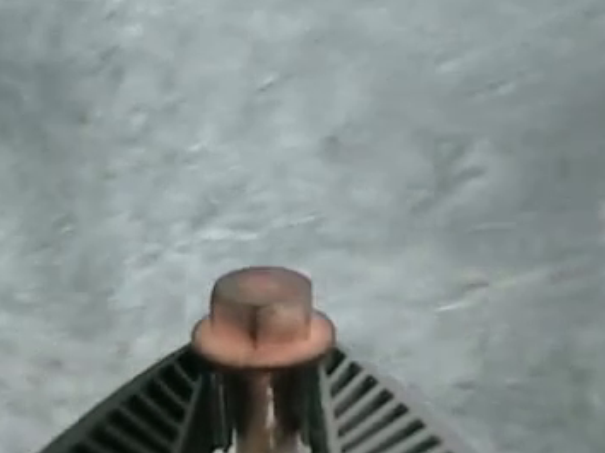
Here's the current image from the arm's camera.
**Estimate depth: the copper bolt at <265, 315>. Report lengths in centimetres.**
It's 11.0 cm away.

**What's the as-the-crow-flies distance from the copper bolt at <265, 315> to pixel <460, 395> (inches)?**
Close to 5.0 in.

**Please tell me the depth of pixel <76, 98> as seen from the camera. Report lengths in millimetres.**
215 mm from the camera.

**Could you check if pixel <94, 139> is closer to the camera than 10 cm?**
Nope.

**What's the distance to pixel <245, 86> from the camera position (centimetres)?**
About 21.8 cm from the camera.

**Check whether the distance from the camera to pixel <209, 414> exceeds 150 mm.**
Nope.

